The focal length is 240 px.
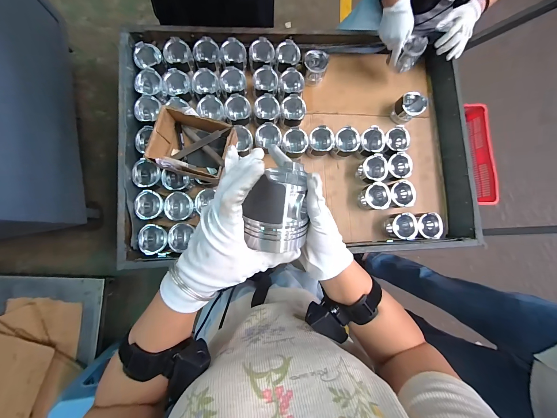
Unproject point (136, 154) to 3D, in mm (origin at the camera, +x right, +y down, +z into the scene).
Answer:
(-432, -168, 724)

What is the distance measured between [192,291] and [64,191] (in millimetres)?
1126

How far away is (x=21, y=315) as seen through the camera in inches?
40.82

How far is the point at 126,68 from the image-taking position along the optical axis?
2.395 feet

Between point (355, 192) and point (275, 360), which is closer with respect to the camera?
point (275, 360)

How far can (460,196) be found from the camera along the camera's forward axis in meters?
0.816

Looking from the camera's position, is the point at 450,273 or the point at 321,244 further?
the point at 450,273

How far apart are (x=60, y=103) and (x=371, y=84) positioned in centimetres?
132.6

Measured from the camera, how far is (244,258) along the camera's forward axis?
24.4cm

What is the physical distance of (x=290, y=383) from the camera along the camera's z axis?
237 millimetres

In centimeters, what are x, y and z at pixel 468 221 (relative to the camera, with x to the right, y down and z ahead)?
(62.9, 4.3, 78.5)

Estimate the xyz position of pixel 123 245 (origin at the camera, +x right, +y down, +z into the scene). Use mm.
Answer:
(-423, 100, 648)

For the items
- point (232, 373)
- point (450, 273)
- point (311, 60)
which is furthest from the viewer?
point (450, 273)

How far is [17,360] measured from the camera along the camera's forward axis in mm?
968

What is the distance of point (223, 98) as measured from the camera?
0.801 metres

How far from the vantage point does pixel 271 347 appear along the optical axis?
28.5 cm

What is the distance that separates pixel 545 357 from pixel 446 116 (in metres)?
0.748

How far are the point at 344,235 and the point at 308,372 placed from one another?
646 mm

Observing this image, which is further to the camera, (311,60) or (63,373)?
(63,373)

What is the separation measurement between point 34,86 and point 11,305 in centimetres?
94.4

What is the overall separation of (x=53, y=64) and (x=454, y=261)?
2730 mm

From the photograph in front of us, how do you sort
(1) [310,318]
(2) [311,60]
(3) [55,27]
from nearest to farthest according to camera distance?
(1) [310,318] < (2) [311,60] < (3) [55,27]

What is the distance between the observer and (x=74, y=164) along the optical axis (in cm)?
109.6
